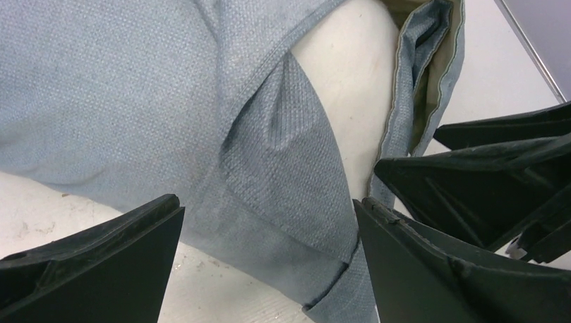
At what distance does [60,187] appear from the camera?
25.0 cm

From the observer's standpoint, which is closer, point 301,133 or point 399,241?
point 399,241

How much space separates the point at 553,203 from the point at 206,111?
0.607ft

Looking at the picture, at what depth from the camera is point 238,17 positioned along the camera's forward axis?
181 mm

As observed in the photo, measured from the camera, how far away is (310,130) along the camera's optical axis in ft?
0.629

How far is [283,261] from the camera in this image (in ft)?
0.774

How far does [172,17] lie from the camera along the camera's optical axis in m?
0.197

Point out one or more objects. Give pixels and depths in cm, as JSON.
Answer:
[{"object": "pillowcase", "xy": [123, 85], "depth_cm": 19.6}]

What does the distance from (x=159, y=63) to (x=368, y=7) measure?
17.3cm

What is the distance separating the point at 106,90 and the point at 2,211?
0.796 ft

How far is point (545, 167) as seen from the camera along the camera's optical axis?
13.1 centimetres

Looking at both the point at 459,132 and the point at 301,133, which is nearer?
the point at 301,133

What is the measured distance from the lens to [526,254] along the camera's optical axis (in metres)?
0.166

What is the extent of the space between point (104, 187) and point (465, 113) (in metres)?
0.476

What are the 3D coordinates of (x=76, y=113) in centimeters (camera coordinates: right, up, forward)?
(-14.0, 3.2, 20.0)

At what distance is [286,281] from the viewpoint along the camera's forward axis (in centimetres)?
25.0

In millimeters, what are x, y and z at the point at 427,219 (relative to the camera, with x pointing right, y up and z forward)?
(86, -35, 184)
